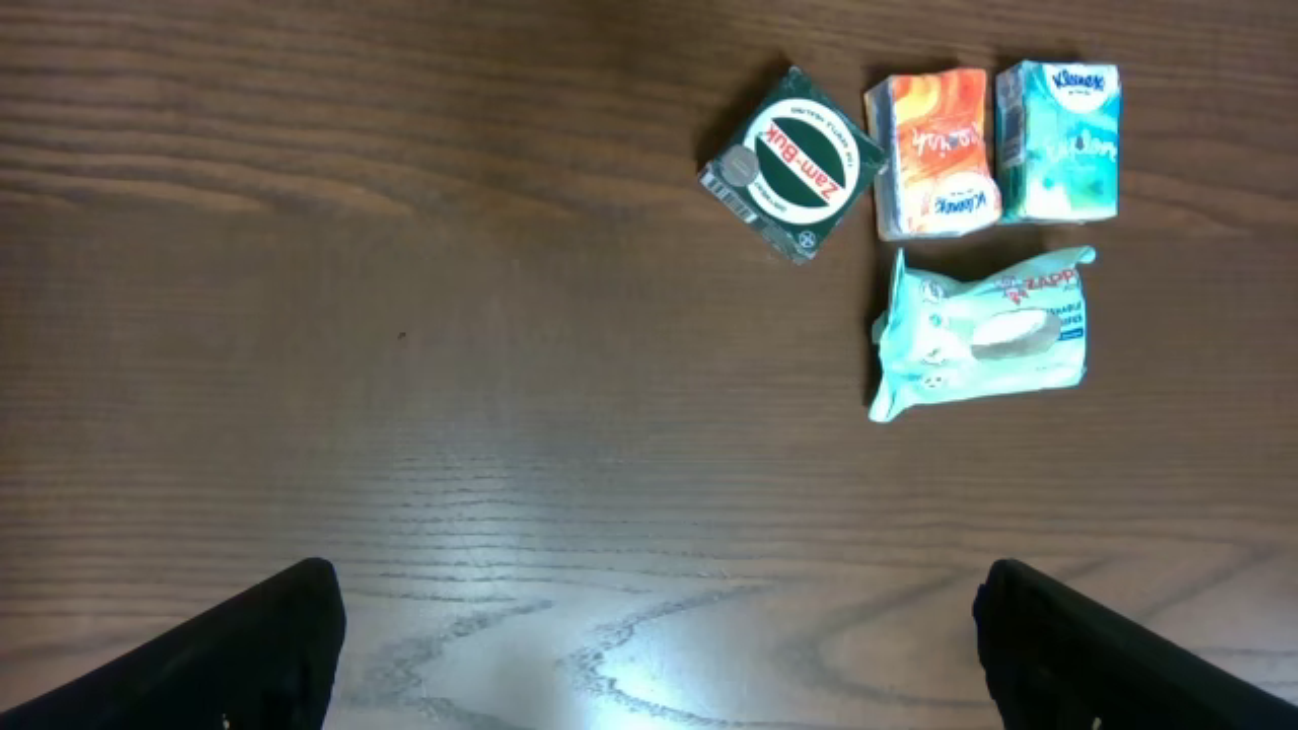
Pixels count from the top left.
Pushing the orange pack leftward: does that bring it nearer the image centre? Yes
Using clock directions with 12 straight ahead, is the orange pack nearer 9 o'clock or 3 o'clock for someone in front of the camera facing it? 9 o'clock
